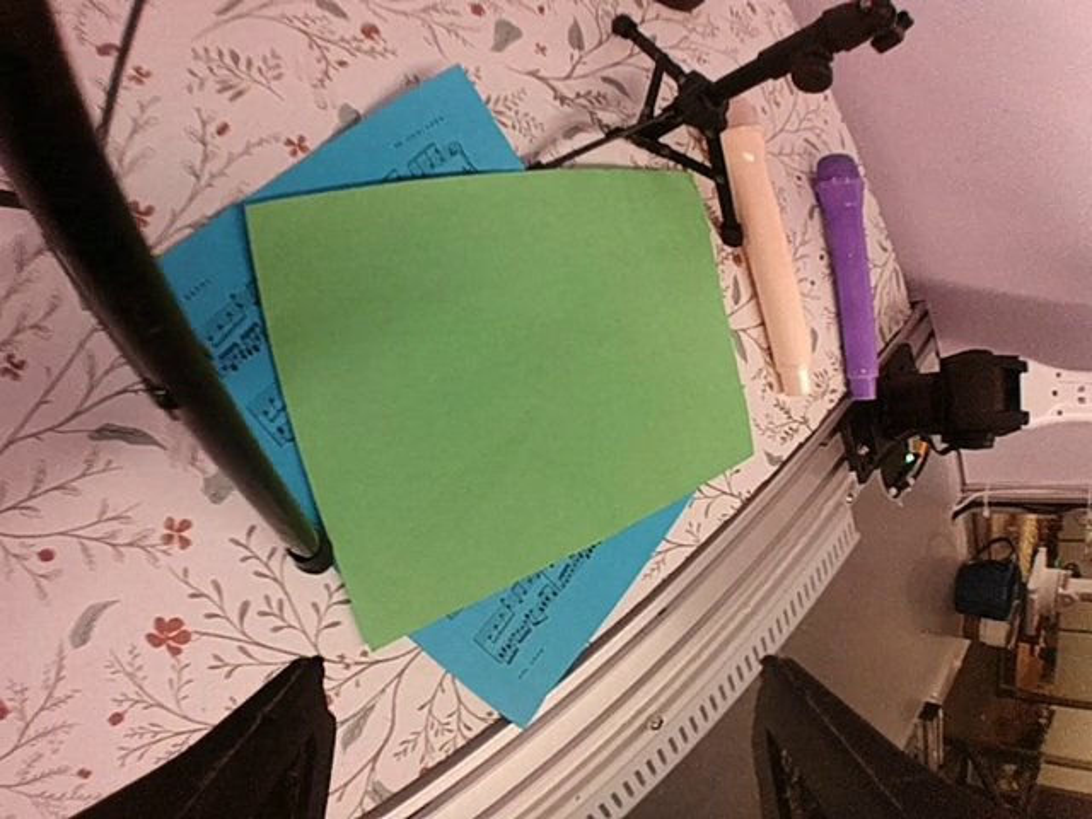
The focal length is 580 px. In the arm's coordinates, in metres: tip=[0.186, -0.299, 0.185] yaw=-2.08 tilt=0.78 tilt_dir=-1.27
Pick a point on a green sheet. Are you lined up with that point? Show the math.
Green sheet: at (505, 359)
Spot straight below the gripper: (325, 553)
Gap right in the image ~ 0.095 m
Gap up in the image ~ 0.092 m
Image right, in the arm's axes = (cos(yaw), sin(yaw)) = (cos(-2.08), sin(-2.08)) = (-0.487, -0.873)
Image up, in the arm's axes = (-sin(yaw), cos(yaw)) = (0.873, -0.487)
Move = gap right * image right + gap up * image up = 0.095 * (-0.487, -0.873) + 0.092 * (0.873, -0.487) = (0.034, -0.128) m
New position = tip + move = (0.186, -0.299) + (0.034, -0.128) = (0.220, -0.427) m
Distance to move = sqrt(0.034**2 + (-0.128)**2) = 0.132 m
Lined up (within 0.02 m)? 0.132 >= 0.02, so no
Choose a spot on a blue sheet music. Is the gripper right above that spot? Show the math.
Blue sheet music: at (437, 132)
Spot straight below the gripper: (325, 553)
Gap right in the image ~ 0.046 m
Gap up in the image ~ 0.207 m
Image right, in the arm's axes = (cos(yaw), sin(yaw)) = (cos(-2.08), sin(-2.08)) = (-0.487, -0.873)
Image up, in the arm's axes = (-sin(yaw), cos(yaw)) = (0.873, -0.487)
Move = gap right * image right + gap up * image up = 0.046 * (-0.487, -0.873) + 0.207 * (0.873, -0.487) = (0.158, -0.141) m
New position = tip + move = (0.186, -0.299) + (0.158, -0.141) = (0.344, -0.440) m
Distance to move = sqrt(0.158**2 + (-0.141)**2) = 0.212 m
Lined up (within 0.02 m)? 0.212 >= 0.02, so no
